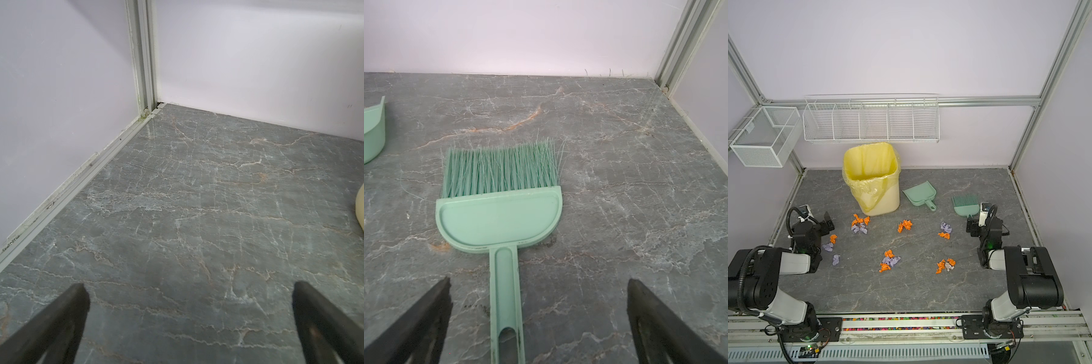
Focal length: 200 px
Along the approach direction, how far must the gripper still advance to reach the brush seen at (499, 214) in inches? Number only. 3.8
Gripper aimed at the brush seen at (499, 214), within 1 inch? No.
